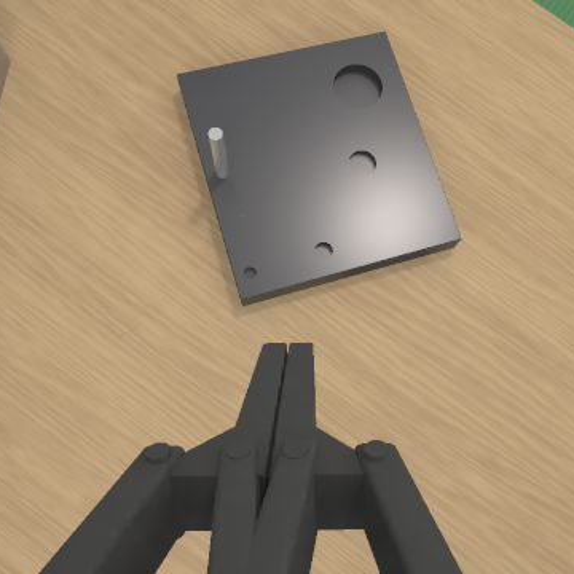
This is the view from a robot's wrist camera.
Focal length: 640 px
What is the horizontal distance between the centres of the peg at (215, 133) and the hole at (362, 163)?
Approx. 4 inches.
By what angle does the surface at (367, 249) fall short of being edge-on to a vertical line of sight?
Approx. 90°.
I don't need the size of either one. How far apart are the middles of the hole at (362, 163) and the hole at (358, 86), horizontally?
Approx. 2 inches.
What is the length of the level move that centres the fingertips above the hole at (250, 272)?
Approx. 3 inches.
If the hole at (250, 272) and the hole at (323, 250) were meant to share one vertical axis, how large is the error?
Approx. 2 inches.
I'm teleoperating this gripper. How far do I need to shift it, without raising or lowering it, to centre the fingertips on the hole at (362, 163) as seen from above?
Approx. 7 inches.
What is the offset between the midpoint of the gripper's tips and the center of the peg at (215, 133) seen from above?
Approx. 6 inches.
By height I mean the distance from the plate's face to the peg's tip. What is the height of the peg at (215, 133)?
Approx. 2 inches.
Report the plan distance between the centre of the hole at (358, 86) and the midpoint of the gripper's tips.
Approx. 9 inches.
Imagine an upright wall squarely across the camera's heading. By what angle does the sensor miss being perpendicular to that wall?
Approx. 14°.
